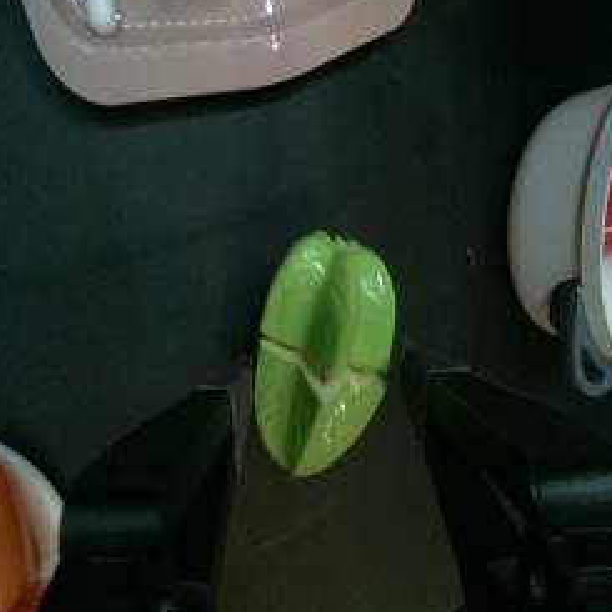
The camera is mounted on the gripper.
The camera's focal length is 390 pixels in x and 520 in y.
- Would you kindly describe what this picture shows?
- A shiny green toy-like starfruit with a split across it lies on a dark surface between the gripper's black fingers, with parts of other objects around the edges.
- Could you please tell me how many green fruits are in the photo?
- There is one green fruit.
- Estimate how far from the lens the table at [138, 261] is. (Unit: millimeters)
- 144 mm
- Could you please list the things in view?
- In view are a green starfruit, part of a pale pink tray-like object, part of a whitish container with a grey loop, part of a white-rimmed object with orange inside, black gripper fingers and a dark surface.
